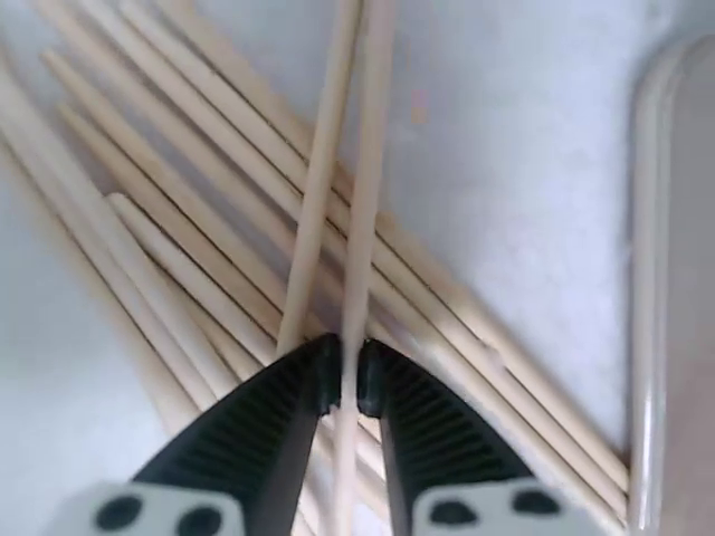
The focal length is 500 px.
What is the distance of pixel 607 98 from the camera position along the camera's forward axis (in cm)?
11.9

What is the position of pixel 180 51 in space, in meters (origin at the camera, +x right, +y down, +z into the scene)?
(-0.040, -0.046, 0.108)

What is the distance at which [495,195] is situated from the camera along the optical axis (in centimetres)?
12.3

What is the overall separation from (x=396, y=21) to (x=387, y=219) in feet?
0.143

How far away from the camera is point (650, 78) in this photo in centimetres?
11.9

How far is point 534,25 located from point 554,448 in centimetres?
10.9

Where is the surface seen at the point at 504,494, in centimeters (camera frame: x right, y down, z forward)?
(2.0, 3.4, 7.6)

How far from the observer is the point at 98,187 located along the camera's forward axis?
0.112 m

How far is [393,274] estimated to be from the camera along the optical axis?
126mm

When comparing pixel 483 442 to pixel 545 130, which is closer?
pixel 483 442

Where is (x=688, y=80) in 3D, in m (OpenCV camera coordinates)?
(0.077, -0.045, 0.121)

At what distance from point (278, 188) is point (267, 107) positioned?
1.8cm

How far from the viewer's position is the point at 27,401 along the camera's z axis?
12.6 centimetres

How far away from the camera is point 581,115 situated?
0.119 metres

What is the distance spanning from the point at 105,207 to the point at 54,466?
0.072 meters

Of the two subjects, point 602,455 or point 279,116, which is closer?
point 279,116

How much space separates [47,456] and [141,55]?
0.337 feet

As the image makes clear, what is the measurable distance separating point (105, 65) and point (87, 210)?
0.031 meters

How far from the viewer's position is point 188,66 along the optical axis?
0.108 meters

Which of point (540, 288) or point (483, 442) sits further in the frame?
point (540, 288)

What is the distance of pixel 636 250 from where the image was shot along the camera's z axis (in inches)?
5.12
